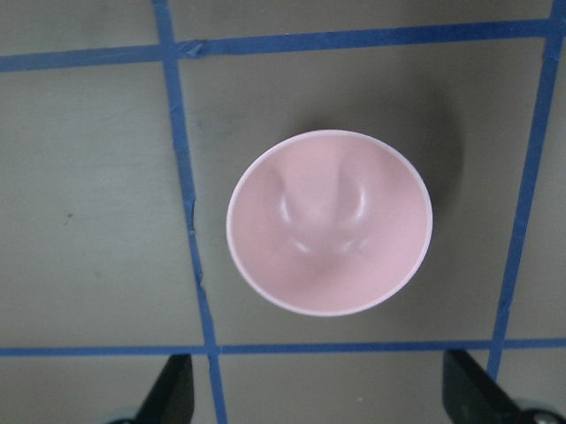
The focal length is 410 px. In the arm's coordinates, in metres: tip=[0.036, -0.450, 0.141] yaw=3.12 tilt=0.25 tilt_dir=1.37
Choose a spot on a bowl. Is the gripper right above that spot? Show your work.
Bowl: at (329, 218)
Spot straight below the gripper: (311, 225)
Gap right in the image ≈ 0.013 m
Gap up in the image ≈ 0.005 m
Image right, in the arm's axes = (cos(yaw), sin(yaw)) = (cos(3.12), sin(3.12)) = (-1.000, 0.022)
Image up, in the arm's axes = (-sin(yaw), cos(yaw)) = (-0.022, -1.000)
Move = gap right × image right + gap up × image up = 0.013 × (-1.000, 0.022) + 0.005 × (-0.022, -1.000) = (-0.013, -0.005) m
Goal = tip + move = (0.036, -0.450) + (-0.013, -0.005) = (0.023, -0.455) m
Distance to move = √((-0.013)² + (-0.005)²) = 0.014 m
Lined up (within 0.02 m)? 0.014 < 0.02, so yes
